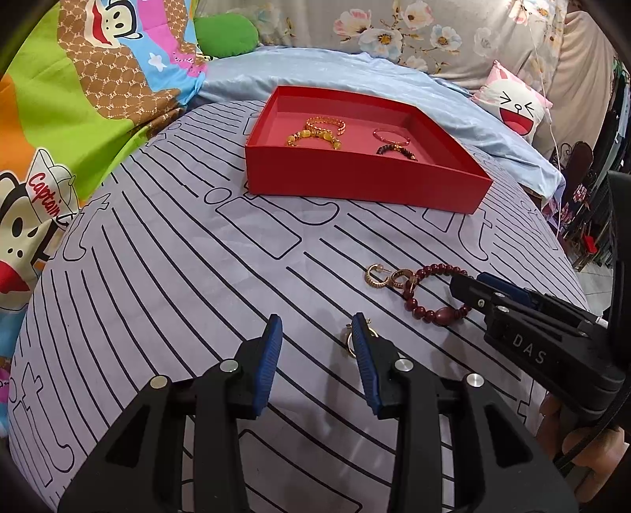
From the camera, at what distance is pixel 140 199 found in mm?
192

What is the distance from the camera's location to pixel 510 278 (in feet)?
0.600

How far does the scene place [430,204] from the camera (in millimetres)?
219

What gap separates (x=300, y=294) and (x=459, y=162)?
0.251 m

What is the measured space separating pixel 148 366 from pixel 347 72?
2.608 ft

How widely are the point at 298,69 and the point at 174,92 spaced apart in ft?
1.128

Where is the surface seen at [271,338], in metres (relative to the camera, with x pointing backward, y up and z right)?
(-0.098, -0.035, -0.019)

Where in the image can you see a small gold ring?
[349, 340]

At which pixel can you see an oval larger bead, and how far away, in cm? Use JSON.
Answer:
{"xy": [444, 317], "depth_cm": 14.8}

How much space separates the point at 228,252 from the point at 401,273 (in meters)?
0.127

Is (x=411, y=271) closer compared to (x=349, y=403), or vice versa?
(x=349, y=403)

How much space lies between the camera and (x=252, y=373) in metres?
0.075

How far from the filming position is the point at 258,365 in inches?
3.11

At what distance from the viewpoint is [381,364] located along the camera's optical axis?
0.263 feet

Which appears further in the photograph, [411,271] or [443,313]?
[411,271]

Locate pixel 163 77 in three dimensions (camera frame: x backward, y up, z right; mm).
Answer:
(-340, 390, -332)

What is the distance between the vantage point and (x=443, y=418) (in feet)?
0.361

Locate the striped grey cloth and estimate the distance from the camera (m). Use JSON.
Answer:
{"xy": [178, 276], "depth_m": 0.150}

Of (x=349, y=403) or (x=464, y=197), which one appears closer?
(x=349, y=403)

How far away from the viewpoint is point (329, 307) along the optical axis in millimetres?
151
